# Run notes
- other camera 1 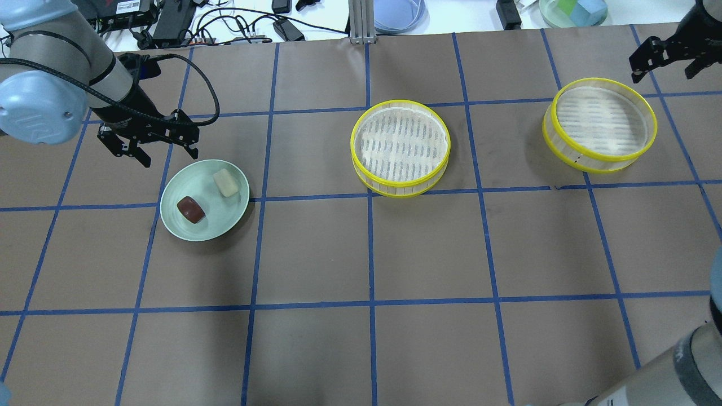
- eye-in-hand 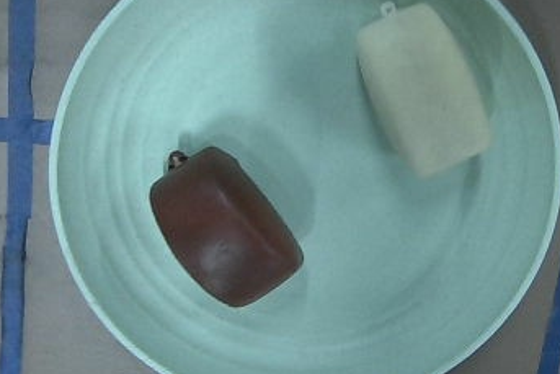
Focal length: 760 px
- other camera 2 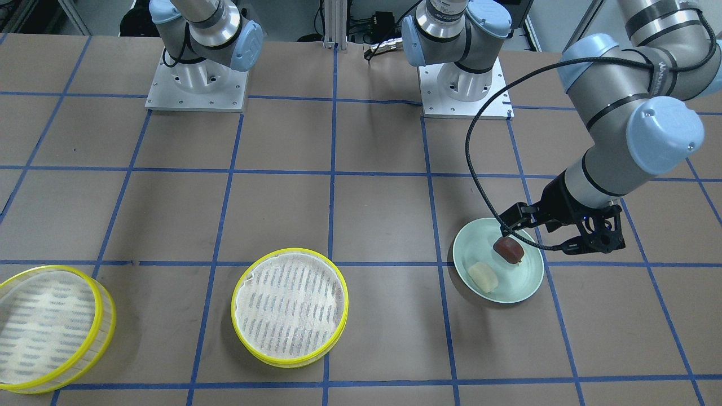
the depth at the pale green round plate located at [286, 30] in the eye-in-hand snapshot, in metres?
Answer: 0.304 m.
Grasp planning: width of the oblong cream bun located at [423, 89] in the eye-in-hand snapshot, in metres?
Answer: 0.040 m.
